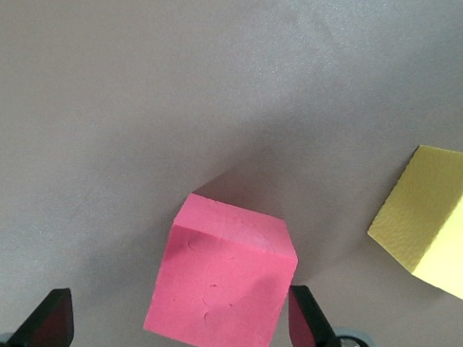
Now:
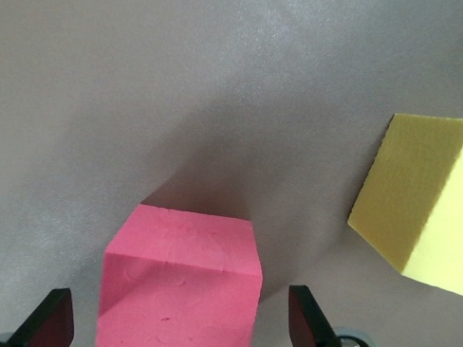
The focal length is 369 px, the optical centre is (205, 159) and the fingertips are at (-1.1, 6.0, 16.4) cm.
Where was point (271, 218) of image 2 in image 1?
[302, 220]
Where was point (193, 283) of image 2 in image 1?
[241, 259]
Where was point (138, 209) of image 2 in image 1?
[191, 196]
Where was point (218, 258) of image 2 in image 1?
[262, 242]
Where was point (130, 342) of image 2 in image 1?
[181, 301]
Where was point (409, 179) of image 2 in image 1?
[426, 200]
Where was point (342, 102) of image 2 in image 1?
[376, 130]
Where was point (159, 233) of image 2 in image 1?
[212, 217]
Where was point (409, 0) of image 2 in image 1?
[444, 51]
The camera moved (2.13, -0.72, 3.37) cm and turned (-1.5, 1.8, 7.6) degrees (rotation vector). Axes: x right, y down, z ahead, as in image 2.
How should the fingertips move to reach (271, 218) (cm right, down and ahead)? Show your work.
In image 1: (302, 220)
Lens distortion: small
With the camera's turn undone = (302, 220) rotated by (1.5, -1.8, -7.6) degrees = (296, 197)
Disparity in x = 296 − 271 = 25 px
Pixels from centre = 296 − 205 = 91 px
Depth = (focal length × move right − pixels from centre × move ahead) ÷ disparity = (369 × 2.13 − 91 × 3.37) ÷ 25 = (785.97 − 306.67) ÷ 25 = 479.3 ÷ 25 = 19.2 cm
Right of the camera = (x − centre x) × depth ÷ focal length = (271 − 205) × 19.2 ÷ 369 = 3.4 cm
Down from the camera = (y − centre y) × depth ÷ focal length = (218 − 159) × 19.2 ÷ 369 = 3.1 cm
Offset = (right, down, depth) − fingertips = (3.4, 3.1, 19.2) − (-1.1, 6.0, 16.4) = (4.5, -2.9, 2.8) cm
Between the fingers? no
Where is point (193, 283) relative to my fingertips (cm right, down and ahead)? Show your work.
In image 1: (241, 259)
Lens distortion: small
With the camera's turn undone = (241, 259) rotated by (1.5, -1.8, -7.6) degrees = (241, 244)
Disparity in x = 241 − 193 = 48 px
Pixels from centre = 241 − 205 = 36 px
Depth = (focal length × move right − pixels from centre × move ahead) ÷ disparity = (369 × 2.13 − 36 × 3.37) ÷ 48 = (785.97 − 121.32) ÷ 48 = 664.65 ÷ 48 = 13.8 cm
Right of the camera = (x − centre x) × depth ÷ focal length = (193 − 205) × 13.8 ÷ 369 = -0.4 cm
Down from the camera = (y − centre y) × depth ÷ focal length = (283 − 159) × 13.8 ÷ 369 = 4.6 cm
Offset = (right, down, depth) − fingertips = (-0.4, 4.6, 13.8) − (-1.1, 6.0, 16.4) = (0.7, -1.4, -2.6) cm
Between the fingers? maybe
